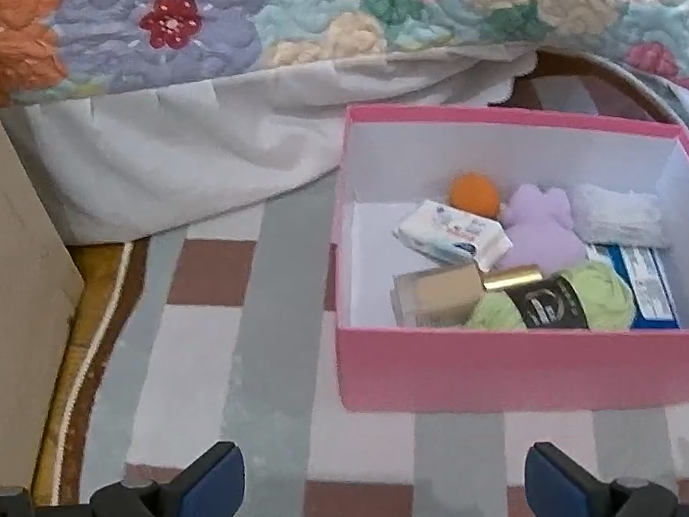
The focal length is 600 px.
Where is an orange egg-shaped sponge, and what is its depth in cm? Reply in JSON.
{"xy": [476, 195], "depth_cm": 47.3}
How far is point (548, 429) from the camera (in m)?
0.401
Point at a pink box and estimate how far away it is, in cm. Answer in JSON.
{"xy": [401, 159], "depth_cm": 46.9}
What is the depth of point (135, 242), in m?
0.486
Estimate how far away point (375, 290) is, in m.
0.462
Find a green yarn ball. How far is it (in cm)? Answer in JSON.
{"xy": [600, 288], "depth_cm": 37.9}
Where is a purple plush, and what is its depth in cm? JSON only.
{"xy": [538, 219], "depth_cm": 45.8}
